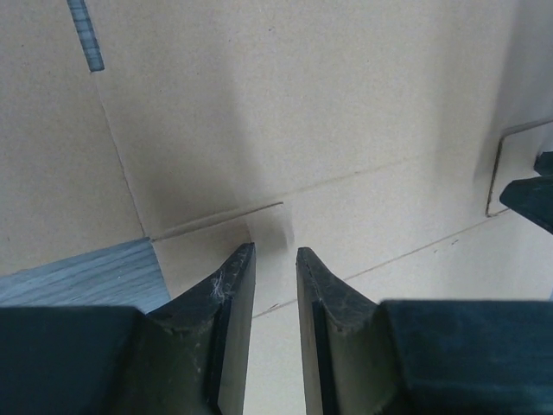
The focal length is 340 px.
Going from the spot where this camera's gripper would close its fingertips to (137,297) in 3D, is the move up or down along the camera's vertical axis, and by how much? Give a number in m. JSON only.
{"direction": "down", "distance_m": 0.019}

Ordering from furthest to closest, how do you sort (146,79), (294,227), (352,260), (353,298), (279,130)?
(352,260), (294,227), (279,130), (146,79), (353,298)

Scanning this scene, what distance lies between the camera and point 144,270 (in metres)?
0.134

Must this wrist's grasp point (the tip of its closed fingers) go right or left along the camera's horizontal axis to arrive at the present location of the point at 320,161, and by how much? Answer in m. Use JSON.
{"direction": "right", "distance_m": 0.021}

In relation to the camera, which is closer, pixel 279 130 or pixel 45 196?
pixel 45 196

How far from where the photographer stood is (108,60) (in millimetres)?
102

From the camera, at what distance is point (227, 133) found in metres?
0.125

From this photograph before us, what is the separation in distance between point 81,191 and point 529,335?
0.123 metres

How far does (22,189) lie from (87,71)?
4.3 centimetres

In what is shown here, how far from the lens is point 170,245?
0.134 metres

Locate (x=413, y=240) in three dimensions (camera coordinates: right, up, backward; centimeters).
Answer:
(7.9, -1.8, -19.5)

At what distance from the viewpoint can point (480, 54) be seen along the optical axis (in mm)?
163

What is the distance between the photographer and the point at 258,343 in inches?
6.90

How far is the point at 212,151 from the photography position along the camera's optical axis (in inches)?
4.95

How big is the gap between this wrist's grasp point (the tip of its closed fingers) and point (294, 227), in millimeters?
15

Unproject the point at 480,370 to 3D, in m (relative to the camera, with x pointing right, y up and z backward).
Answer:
(0.019, -0.015, -0.031)

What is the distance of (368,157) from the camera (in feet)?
0.520

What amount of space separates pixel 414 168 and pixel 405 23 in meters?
0.068

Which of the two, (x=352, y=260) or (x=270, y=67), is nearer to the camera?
(x=270, y=67)

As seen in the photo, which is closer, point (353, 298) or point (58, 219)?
point (353, 298)

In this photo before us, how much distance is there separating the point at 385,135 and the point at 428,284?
11.5cm

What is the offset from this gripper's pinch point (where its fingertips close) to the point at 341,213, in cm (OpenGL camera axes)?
(3.4, 1.5, -1.5)

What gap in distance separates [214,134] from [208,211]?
0.101 feet

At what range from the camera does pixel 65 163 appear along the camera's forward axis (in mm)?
108

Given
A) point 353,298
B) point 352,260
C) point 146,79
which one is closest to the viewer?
point 353,298

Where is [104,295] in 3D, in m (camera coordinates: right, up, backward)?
(-0.068, -0.034, -0.132)

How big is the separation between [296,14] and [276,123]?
0.127ft
